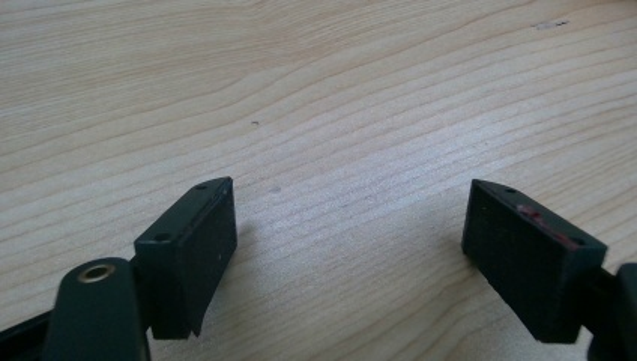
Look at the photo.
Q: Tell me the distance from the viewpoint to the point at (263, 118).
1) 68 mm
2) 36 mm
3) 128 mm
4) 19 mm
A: 3) 128 mm
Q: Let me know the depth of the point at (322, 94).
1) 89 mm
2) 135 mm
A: 2) 135 mm
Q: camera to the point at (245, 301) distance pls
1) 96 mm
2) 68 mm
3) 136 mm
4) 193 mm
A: 1) 96 mm
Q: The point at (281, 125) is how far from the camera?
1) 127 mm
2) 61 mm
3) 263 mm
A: 1) 127 mm
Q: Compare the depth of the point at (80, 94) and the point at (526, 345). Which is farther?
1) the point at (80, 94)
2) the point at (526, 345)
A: 1) the point at (80, 94)
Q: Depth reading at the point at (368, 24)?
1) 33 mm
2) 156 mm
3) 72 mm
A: 2) 156 mm
